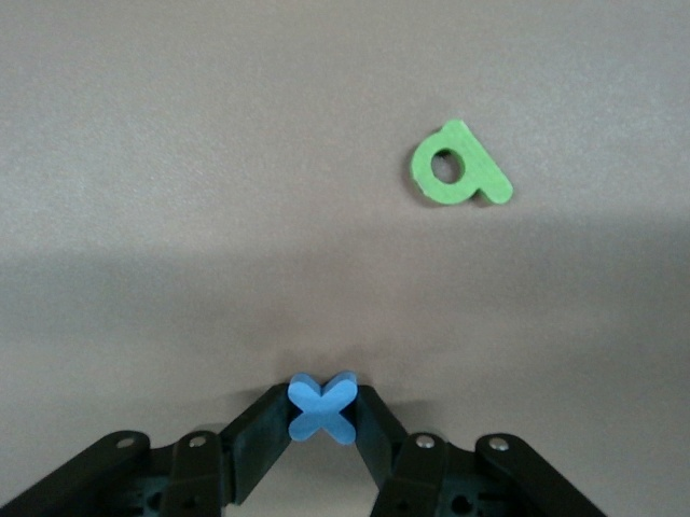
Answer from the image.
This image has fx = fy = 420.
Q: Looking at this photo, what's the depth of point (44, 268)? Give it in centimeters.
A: 14.7 centimeters.
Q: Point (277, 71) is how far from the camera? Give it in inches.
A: Point (277, 71) sits about 5.4 inches away.
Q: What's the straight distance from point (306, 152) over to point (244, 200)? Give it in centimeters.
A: The distance is about 2.7 centimeters.
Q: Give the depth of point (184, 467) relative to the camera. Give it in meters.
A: 0.098 meters or so.
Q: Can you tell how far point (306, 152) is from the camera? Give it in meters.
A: It's about 0.140 meters away.
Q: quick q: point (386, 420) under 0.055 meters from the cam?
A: no
